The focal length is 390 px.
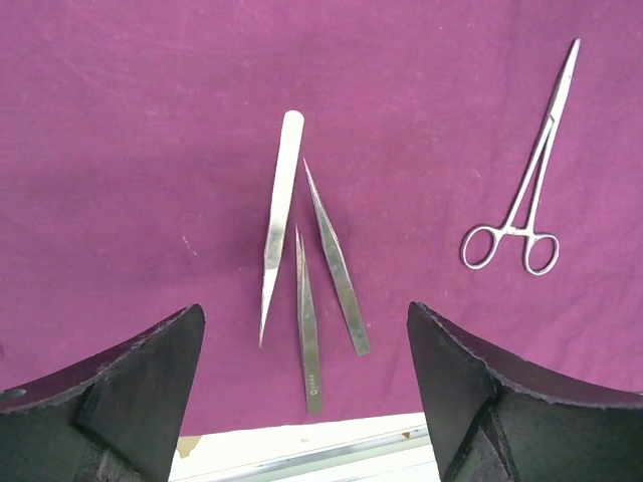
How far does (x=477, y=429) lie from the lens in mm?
84

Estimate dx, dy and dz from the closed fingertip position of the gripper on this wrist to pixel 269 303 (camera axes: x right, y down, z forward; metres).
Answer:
(-0.026, 0.011, 0.083)

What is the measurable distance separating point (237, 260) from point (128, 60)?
0.367 feet

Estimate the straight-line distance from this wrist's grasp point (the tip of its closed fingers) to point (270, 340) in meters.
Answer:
0.102

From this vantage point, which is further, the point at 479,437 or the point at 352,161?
the point at 352,161

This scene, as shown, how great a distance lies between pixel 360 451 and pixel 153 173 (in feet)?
0.771

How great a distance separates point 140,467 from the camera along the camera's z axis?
94mm

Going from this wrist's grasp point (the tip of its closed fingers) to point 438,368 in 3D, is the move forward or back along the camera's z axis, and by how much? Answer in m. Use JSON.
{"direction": "back", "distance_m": 0.038}

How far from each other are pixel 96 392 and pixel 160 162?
5.78 inches

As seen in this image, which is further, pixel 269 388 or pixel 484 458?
pixel 269 388

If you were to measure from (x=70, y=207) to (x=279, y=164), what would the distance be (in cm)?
10.8

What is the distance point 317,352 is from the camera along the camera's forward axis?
0.246 m

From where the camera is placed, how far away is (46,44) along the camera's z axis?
17.5cm

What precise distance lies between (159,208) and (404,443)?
23.7cm

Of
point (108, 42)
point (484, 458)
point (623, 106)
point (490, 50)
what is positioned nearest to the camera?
point (484, 458)

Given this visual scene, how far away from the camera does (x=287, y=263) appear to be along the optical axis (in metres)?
0.227

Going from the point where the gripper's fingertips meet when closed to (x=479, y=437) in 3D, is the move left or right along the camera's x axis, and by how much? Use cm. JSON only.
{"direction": "right", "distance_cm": 4.1}

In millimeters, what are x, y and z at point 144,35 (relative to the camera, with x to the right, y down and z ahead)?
(-86, -97, 180)

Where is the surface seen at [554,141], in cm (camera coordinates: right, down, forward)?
(13.6, -6.2, 23.3)

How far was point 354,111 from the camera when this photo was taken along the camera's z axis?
20.8 cm

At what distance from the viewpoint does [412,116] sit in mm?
214

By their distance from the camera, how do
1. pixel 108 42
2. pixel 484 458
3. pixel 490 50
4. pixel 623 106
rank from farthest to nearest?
pixel 623 106
pixel 490 50
pixel 108 42
pixel 484 458

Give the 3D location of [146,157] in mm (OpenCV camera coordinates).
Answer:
(-92, -44, 196)

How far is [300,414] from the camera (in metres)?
0.261

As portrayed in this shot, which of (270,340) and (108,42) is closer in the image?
(108,42)

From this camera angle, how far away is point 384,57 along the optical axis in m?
0.201

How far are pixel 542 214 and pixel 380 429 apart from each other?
184 millimetres
